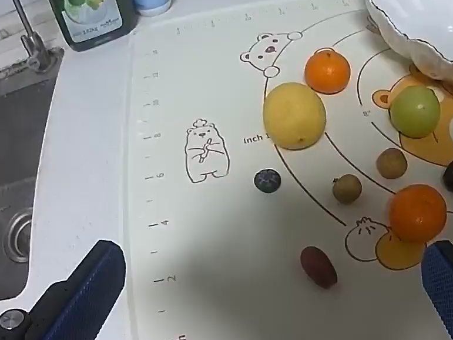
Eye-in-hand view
Query: If a hook dragged the lemon at pixel x=295, y=113 horizontally until it reached the nearer side edge of the picture, would it move left or right?
Result: right
Query: If a horizontal line sweeps up the photo from its bottom edge, which would it touch first, the lemon at pixel x=295, y=113 or the tap at pixel x=40, y=57?
Result: the lemon
Query: Which of the lemon at pixel x=295, y=113 or the tap at pixel x=40, y=57 would a right-to-left scan of the image pass over second?
Result: the tap
Query: Compared with the lemon at pixel x=295, y=113, does the tap at pixel x=40, y=57 need the focus ring turned more toward minimum focus?
Result: no
